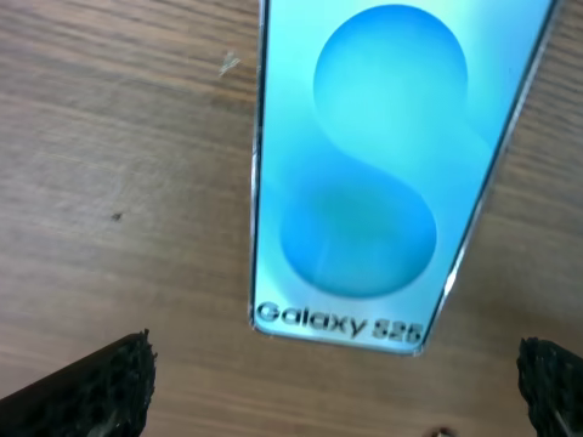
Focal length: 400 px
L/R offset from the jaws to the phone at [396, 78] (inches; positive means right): 0.6
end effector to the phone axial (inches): 1.5
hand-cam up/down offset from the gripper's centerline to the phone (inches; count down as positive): -2.4
